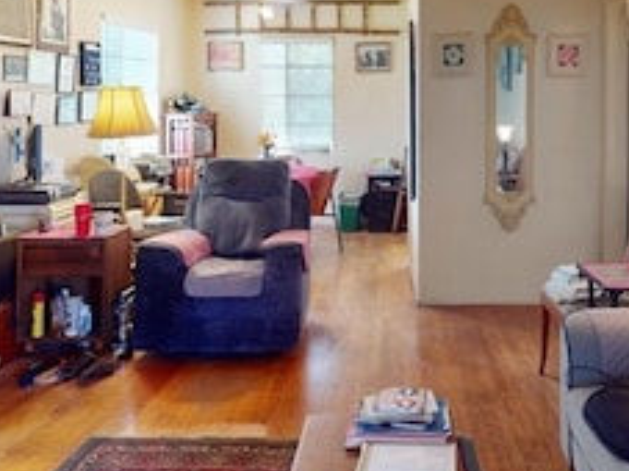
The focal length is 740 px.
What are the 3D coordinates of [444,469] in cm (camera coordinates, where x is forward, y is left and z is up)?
(188, -34, -58)

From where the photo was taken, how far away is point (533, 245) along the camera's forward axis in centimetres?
491

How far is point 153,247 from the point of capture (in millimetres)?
4073

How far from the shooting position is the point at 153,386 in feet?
12.4

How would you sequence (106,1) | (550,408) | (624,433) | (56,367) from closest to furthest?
(624,433)
(550,408)
(56,367)
(106,1)

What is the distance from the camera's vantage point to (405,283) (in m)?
5.71

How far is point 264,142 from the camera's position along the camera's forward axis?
8.01 m

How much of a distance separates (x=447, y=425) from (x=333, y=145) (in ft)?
21.0

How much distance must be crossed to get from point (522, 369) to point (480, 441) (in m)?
0.86

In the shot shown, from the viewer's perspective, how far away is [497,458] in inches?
112

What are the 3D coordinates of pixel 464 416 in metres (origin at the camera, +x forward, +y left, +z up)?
(3.22, -0.67, -0.77)

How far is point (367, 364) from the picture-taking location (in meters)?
3.94

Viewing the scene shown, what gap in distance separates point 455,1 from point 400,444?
11.5ft

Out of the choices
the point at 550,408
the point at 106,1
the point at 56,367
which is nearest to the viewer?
the point at 550,408

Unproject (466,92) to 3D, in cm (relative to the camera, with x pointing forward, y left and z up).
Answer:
(486, -105, 97)

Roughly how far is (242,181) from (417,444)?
2.75 meters

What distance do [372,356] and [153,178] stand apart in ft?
10.5

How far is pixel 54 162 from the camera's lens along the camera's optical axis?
527 cm

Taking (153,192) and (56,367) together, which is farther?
(153,192)

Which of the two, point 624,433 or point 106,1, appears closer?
point 624,433

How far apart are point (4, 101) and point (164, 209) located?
1.95 meters

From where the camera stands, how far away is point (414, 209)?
541 cm

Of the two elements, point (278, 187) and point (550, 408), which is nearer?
point (550, 408)
